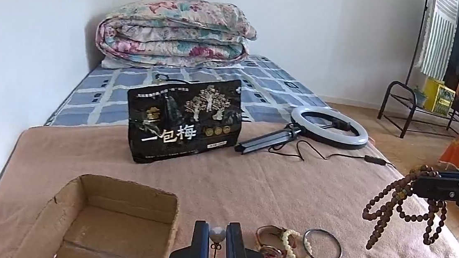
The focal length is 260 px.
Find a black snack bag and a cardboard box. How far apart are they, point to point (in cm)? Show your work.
Black snack bag: at (178, 119), depth ≈ 48.8 cm
Cardboard box: at (105, 235), depth ≈ 33.3 cm
Difference in the image plane ≈ 20.8 cm
Depth difference = 48.8 − 33.3 = 15.5 cm
Distance = √(difference in the image plane² + depth difference²) = √(20.8² + 15.5²) = 25.9 cm
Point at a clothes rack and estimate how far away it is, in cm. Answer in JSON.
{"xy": [413, 109], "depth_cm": 144.8}
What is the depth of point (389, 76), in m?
1.821
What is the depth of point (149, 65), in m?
1.083
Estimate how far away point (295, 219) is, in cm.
40.9
